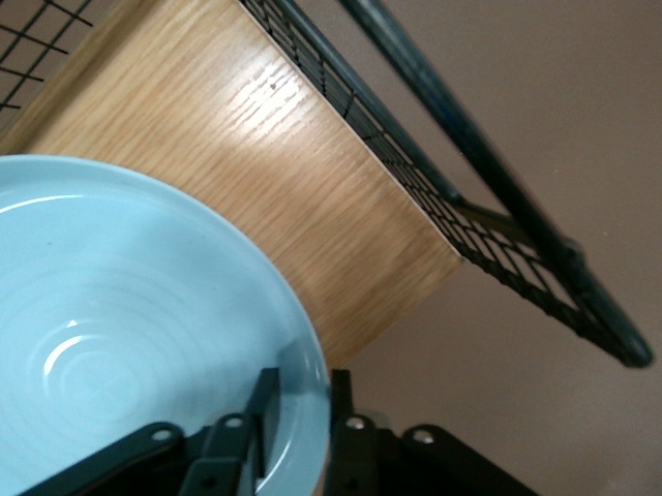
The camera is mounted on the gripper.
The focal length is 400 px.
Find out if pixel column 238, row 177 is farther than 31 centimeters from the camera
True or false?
false
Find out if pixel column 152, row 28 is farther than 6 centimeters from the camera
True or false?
true
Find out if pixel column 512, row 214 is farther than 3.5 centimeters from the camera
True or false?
true
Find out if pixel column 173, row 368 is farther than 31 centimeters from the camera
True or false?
false
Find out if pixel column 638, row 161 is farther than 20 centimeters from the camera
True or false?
true
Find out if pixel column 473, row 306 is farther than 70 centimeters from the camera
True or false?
false
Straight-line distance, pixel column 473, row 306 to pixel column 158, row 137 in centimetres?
27.3
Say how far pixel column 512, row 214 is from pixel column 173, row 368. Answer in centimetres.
14.1
